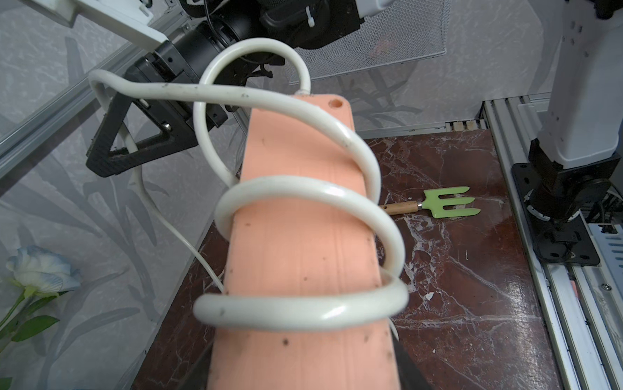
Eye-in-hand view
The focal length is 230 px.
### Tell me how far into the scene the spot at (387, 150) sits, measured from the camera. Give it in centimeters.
64 centimeters

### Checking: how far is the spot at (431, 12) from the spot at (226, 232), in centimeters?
61 centimeters

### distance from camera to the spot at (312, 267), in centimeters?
6 centimeters

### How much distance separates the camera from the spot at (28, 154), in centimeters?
34 centimeters

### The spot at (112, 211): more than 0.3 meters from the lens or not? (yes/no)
yes

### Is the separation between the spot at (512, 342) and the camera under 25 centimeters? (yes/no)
no

